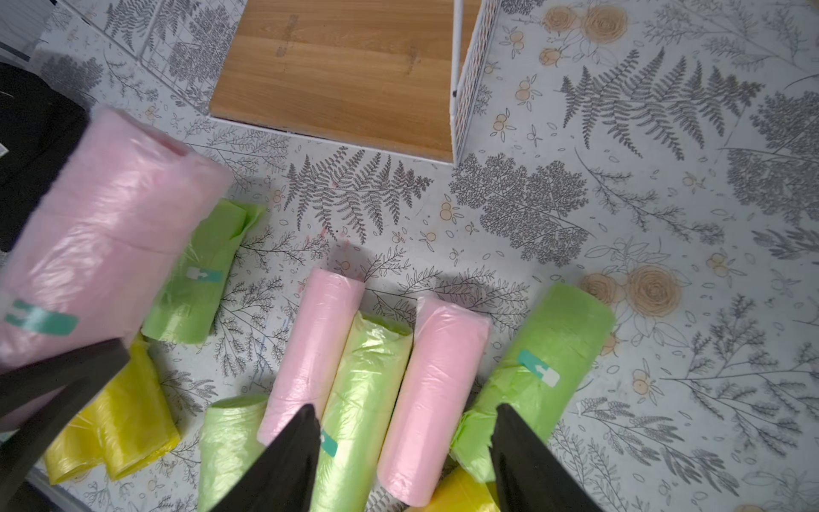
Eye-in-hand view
Approaching the pink plastic roll at pixel (450, 329) to sweep it apart from the light green roll at pixel (231, 449): come at it from the left or right, in camera terms?
left
A robot computes the horizontal offset from the light green roll at pixel (231, 449) to the pink plastic roll at pixel (450, 329) in image pixels, with x increasing rightward. Is that offset positive or negative?
positive
